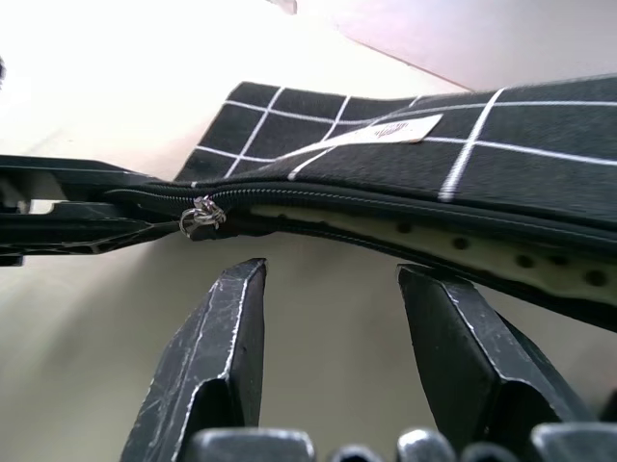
I need to know: is point (x=154, y=245) nearer the camera than the metal slider seen at (x=201, y=216) is? (yes/no)
=> No
Hey, which is nearer the camera, point (x=379, y=209) or the small white label seen at (x=402, y=129)? Reply in plain English.
=> Of point (x=379, y=209) and the small white label seen at (x=402, y=129), the shallower in depth is point (x=379, y=209).
Tell me the distance from the viewpoint to point (x=191, y=328). Reply in plain English.
=> Judging by eye, point (x=191, y=328) is 6.6 cm from the camera.
How far back from the lens is point (x=328, y=158)? Reply in plain English.
=> The camera is separated from point (x=328, y=158) by 10.3 cm.
What's the camera's distance to point (x=440, y=175)? Reply in plain English.
=> From the viewpoint of this photo, point (x=440, y=175) is 8.3 cm away.
Find the depth of point (x=483, y=270). Reply in plain English.
=> Seen from the camera, point (x=483, y=270) lies at a depth of 8.1 cm.
Measure how far the small white label seen at (x=402, y=129) and the metal slider seen at (x=201, y=216) are from each other. Reply in plain English.
=> The estimated distance from the metal slider seen at (x=201, y=216) to the small white label seen at (x=402, y=129) is 6.1 cm.
